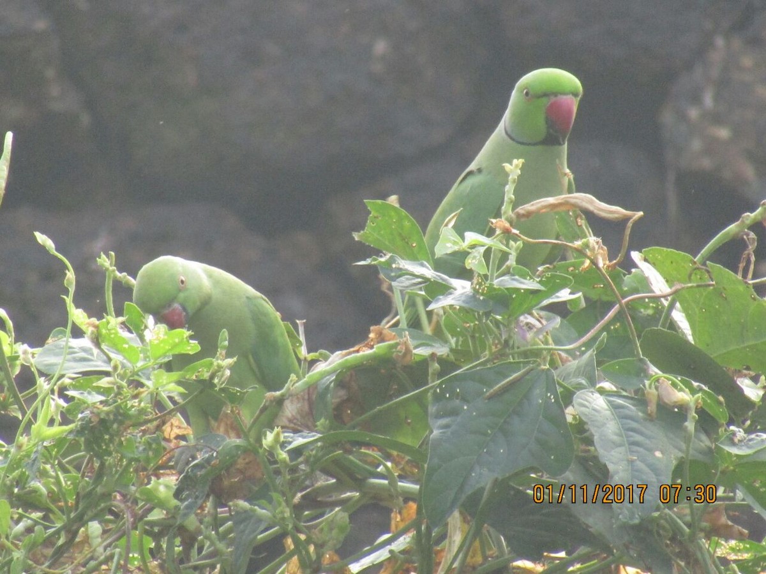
Q: depth from camera for the green leaf at (491,434)
Report lengths in m.
A: About 0.648 meters.
Q: Give me the direct distance from the green leaf at (491,434) to the spot at (713,432). Report lengths in m.
A: About 0.117 meters.
Q: Is the spot at (713,432) in excess of 0.3 meters from the lens? Write 1 for yes and 0 for no.
A: 1
Q: Please determine how far apart the spot at (112,458) and the spot at (340,402) are. Report lengths in m.
A: About 0.132 meters.
